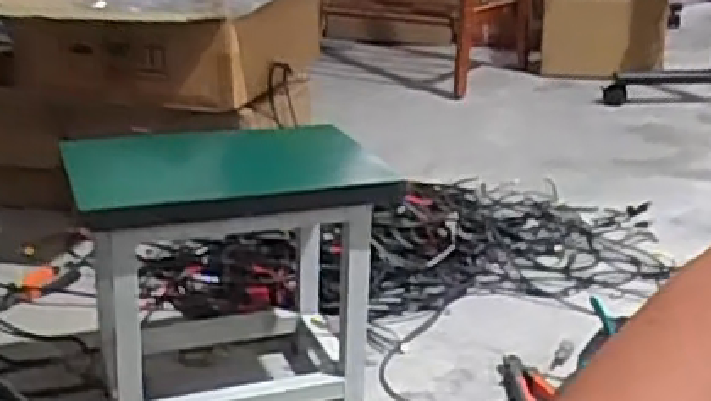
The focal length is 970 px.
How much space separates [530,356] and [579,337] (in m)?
0.072

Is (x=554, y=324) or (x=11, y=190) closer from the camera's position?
(x=554, y=324)

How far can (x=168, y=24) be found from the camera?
4.646 ft

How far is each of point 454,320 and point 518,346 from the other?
0.376 ft

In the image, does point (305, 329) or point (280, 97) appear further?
point (280, 97)

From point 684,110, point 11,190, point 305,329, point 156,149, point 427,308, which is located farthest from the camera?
point 684,110

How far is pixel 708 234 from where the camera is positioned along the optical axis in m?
1.712

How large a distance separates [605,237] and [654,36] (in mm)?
1194

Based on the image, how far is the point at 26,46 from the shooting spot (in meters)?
1.494

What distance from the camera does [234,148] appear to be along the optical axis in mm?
1157

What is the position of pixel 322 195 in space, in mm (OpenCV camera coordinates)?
(-34, -5, 1006)

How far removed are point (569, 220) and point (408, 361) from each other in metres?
0.556

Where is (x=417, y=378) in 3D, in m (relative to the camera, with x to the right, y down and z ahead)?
(0.078, 0.224, 1.223)

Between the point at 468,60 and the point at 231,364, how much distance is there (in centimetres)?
183.7

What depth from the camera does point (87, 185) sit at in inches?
43.55

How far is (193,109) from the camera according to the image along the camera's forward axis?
1.559 meters

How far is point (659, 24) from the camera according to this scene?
269.0 cm

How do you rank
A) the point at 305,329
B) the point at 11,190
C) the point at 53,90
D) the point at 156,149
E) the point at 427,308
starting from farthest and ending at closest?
1. the point at 11,190
2. the point at 53,90
3. the point at 427,308
4. the point at 305,329
5. the point at 156,149

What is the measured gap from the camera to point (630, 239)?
1651 millimetres

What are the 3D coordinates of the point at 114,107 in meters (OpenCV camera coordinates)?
(-0.387, -0.150, 1.558)

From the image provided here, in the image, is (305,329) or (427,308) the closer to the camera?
(305,329)

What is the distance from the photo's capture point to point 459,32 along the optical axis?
9.586ft

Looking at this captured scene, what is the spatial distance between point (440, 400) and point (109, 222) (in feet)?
1.556
